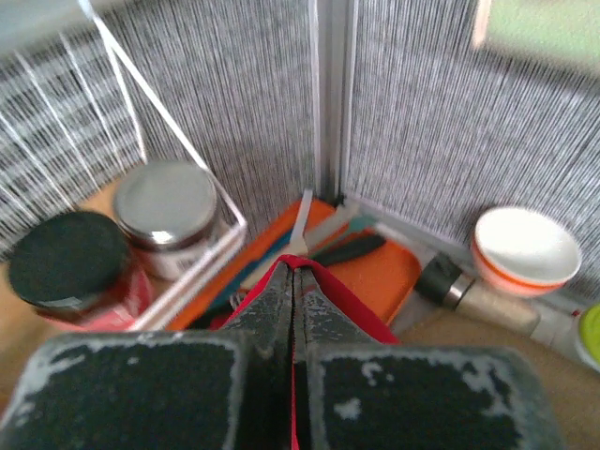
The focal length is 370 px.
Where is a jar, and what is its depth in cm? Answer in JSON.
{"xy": [165, 199], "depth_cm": 23.6}
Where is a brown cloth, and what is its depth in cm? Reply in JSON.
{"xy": [572, 384], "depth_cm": 33.5}
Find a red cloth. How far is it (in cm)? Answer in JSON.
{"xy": [340, 295], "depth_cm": 13.0}
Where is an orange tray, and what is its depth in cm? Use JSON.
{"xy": [382, 277], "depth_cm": 49.9}
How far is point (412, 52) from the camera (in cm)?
42.9
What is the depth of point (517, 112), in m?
0.407
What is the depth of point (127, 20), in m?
0.259
